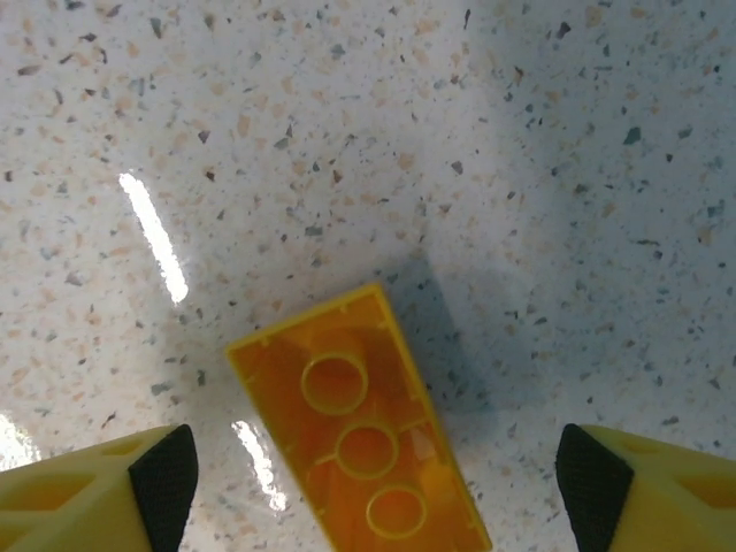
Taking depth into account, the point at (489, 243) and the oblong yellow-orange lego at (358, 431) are 51 mm apart.
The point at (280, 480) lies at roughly 115 mm from the camera.
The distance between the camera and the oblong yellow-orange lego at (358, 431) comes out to 92 mm.
